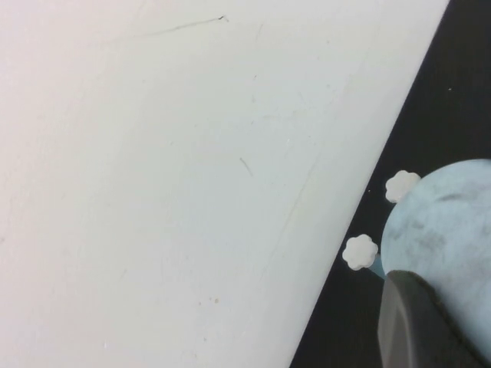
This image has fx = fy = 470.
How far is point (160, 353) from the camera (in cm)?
45.3
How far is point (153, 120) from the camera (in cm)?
42.6
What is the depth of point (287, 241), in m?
0.547
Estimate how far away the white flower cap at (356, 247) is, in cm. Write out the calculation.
Actual span ≈ 2.9 cm
Edge pixels: (348, 239), (371, 264)
Span in the image = √((371 − 348)² + (264 − 239)²) = 34 px
Depth = focal length × actual span / span in the image = 470 × 2.9 / 34 = 40.1 cm
